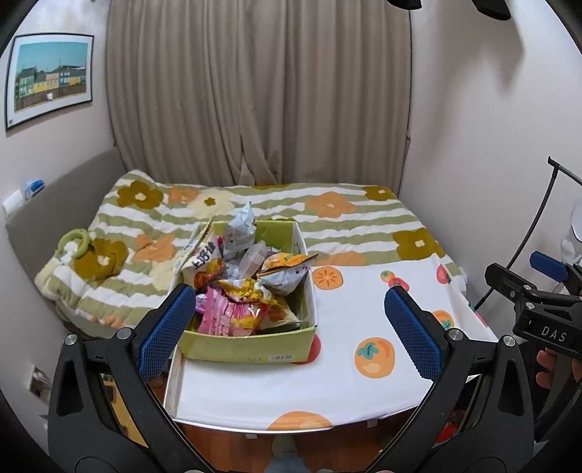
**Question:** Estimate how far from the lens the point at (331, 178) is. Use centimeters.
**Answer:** 162.3

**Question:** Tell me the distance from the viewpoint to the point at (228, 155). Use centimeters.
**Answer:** 142.0

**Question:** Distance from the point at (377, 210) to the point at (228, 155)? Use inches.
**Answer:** 39.9

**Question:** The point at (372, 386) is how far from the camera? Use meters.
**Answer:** 0.310

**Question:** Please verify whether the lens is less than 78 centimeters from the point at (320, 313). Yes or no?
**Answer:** Yes.

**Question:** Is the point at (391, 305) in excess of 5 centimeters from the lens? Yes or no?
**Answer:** Yes.

